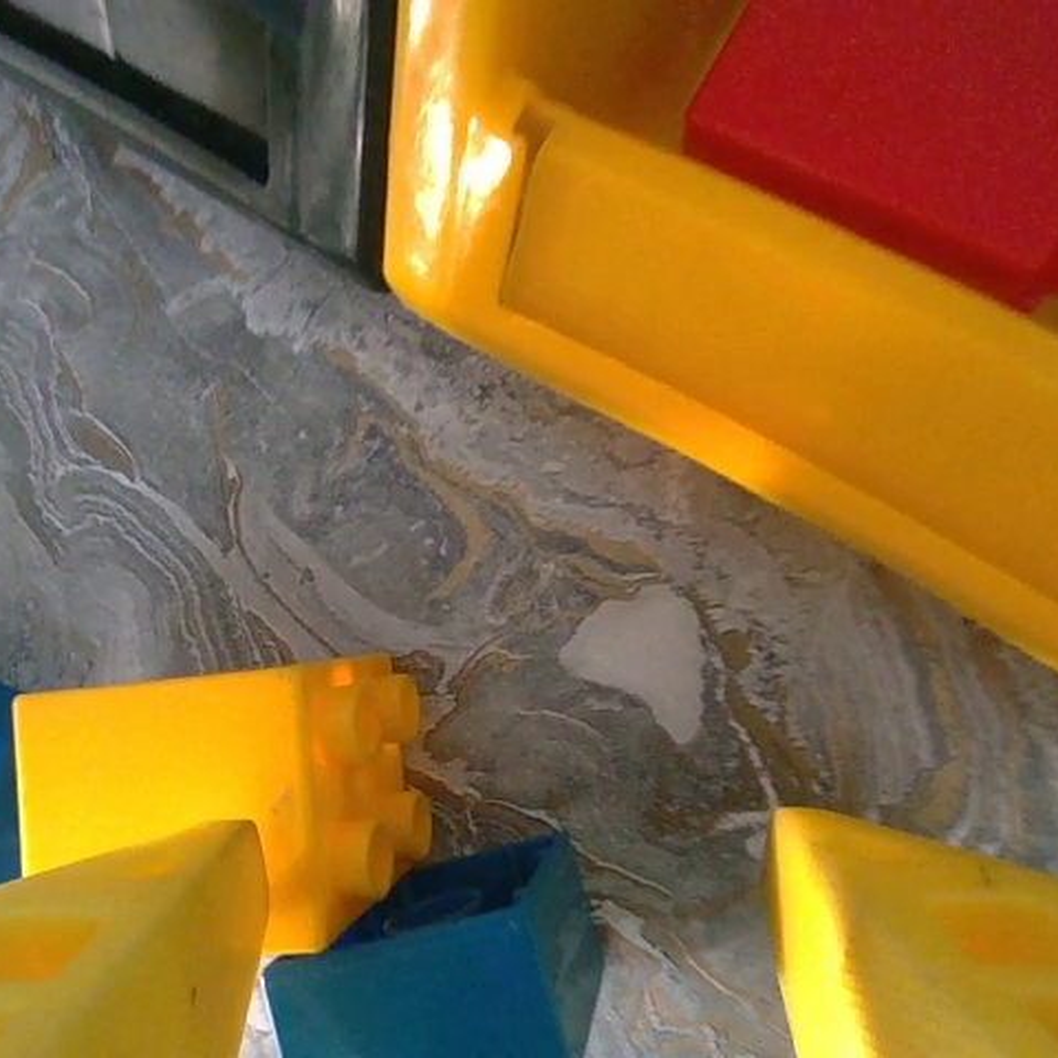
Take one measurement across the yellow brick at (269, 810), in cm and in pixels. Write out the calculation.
Real size ~ 4.7 cm
Edges: (21, 836), (413, 796)
Size in the image = sqrt((413 - 21)**2 + (836 - 796)**2) = 394 px
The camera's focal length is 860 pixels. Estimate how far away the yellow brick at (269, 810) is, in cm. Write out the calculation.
Distance = focal length * real size / size in the image = 860 * 4.7 / 394 = 10.3 cm
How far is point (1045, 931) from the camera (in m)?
0.069
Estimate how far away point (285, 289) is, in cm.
13.7
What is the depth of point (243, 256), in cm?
13.9
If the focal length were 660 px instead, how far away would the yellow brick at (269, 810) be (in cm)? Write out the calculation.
Distance = focal length * real size / size in the image = 660 * 4.7 / 394 = 7.9 cm
